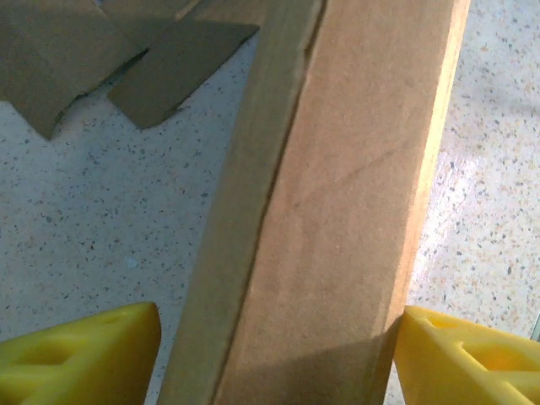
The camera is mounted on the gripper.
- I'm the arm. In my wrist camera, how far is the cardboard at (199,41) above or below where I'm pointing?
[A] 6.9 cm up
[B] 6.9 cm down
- [A]
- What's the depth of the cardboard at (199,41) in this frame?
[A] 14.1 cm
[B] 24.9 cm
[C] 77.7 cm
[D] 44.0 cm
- [B]
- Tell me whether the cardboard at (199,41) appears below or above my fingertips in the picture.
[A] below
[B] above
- [B]
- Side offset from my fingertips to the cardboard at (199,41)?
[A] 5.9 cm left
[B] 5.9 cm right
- [A]
